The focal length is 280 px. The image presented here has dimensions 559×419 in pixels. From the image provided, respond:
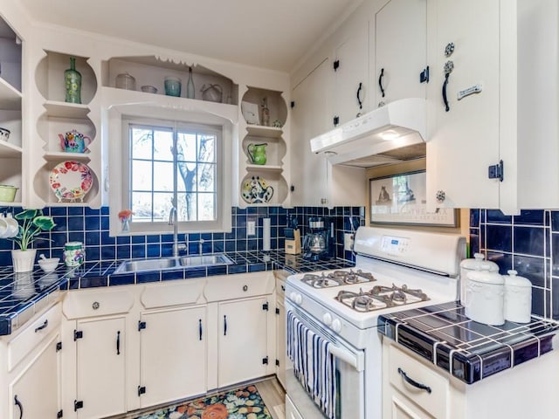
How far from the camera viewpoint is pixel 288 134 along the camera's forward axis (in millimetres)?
2453

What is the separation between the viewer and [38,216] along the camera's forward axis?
1.92 m

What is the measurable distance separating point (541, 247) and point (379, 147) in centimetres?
74

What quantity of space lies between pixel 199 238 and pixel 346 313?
5.23ft

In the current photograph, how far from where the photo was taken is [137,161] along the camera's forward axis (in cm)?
230

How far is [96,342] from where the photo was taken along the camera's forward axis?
1.63 meters

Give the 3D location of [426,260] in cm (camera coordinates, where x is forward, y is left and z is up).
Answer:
(134, -71, -25)

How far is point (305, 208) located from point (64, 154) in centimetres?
187

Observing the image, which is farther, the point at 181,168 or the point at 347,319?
the point at 181,168

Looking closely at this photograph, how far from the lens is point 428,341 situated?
88 cm

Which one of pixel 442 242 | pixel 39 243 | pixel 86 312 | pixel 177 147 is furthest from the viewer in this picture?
pixel 177 147

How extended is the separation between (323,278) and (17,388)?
1.46 m

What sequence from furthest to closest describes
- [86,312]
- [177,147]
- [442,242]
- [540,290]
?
[177,147], [86,312], [442,242], [540,290]

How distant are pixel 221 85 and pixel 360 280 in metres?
2.00

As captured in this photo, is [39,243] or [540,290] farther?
[39,243]

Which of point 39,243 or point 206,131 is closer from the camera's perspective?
point 39,243

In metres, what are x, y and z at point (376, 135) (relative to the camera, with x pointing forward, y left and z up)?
(1.27, -0.45, 0.34)

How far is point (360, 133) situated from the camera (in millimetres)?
1249

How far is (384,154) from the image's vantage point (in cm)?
147

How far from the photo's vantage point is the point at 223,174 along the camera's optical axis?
8.42 feet

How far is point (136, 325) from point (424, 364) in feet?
5.22

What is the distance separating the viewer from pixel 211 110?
2227mm

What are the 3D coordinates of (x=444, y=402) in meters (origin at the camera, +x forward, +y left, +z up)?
(0.84, -0.50, -0.59)
